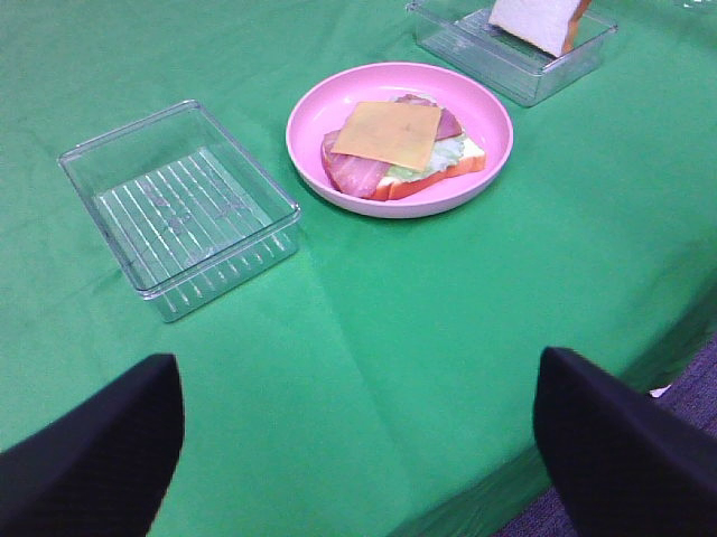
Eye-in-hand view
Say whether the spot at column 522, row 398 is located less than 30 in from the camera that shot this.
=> Yep
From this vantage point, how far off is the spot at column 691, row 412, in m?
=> About 1.09 m
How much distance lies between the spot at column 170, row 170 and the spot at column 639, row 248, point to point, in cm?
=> About 42 cm
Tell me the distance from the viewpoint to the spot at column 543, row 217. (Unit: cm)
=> About 48 cm
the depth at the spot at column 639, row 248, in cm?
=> About 46 cm
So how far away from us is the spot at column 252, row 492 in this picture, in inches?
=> About 13 in
